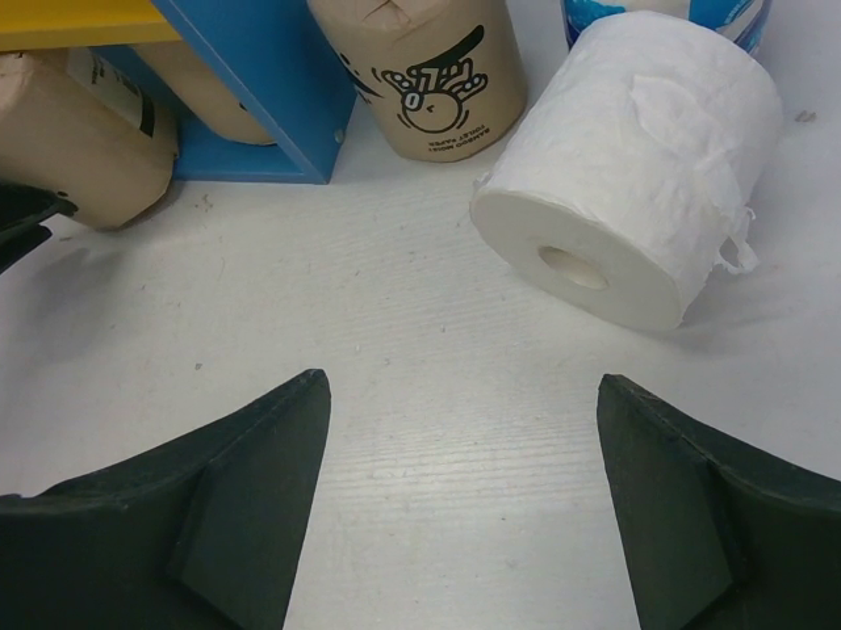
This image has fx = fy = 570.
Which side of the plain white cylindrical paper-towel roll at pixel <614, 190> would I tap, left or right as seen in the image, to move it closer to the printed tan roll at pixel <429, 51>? Right.
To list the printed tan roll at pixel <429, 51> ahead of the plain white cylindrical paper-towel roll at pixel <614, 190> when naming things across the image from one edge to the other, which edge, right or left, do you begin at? Left.
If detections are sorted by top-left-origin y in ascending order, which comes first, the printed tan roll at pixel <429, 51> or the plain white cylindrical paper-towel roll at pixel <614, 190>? The printed tan roll.
